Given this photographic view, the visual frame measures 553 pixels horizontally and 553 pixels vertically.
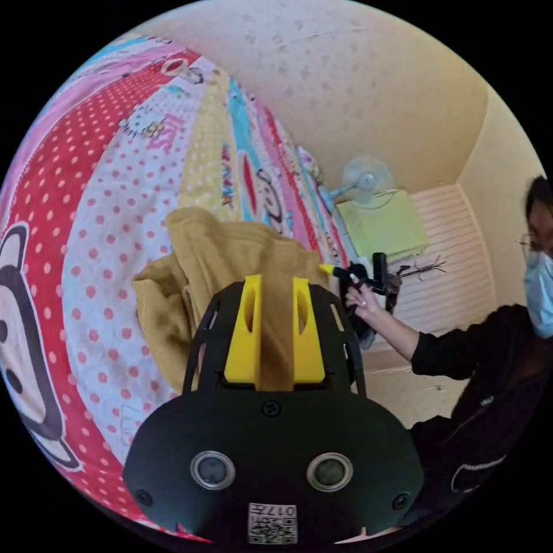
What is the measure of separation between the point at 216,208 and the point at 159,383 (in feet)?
0.791

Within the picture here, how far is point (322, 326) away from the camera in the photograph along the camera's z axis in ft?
0.278

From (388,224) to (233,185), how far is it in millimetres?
2145

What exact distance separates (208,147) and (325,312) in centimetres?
35.1

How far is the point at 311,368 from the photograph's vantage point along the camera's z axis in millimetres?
66

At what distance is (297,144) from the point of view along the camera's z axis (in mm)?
1005

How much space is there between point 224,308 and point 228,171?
0.302 m

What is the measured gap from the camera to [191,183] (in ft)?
0.632

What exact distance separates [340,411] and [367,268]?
0.880m

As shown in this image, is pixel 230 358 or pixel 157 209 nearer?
pixel 230 358

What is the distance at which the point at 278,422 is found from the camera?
1.63 inches

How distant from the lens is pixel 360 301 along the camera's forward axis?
435 millimetres

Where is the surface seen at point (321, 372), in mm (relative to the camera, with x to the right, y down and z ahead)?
(18, 40, 64)

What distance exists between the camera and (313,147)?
1.046 meters

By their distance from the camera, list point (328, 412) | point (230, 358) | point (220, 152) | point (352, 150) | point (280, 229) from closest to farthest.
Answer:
1. point (328, 412)
2. point (230, 358)
3. point (220, 152)
4. point (280, 229)
5. point (352, 150)

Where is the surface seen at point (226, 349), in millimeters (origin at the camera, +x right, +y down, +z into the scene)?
(-26, 32, 71)

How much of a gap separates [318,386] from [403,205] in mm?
2491

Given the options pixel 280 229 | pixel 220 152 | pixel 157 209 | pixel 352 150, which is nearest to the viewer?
pixel 157 209

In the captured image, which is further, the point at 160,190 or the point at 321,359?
the point at 160,190

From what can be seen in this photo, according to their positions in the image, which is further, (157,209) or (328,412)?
(157,209)

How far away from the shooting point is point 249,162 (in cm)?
35.2

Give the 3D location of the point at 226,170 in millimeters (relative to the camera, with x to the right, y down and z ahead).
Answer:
(-107, -219, 262)

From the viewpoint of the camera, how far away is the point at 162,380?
0.107 meters
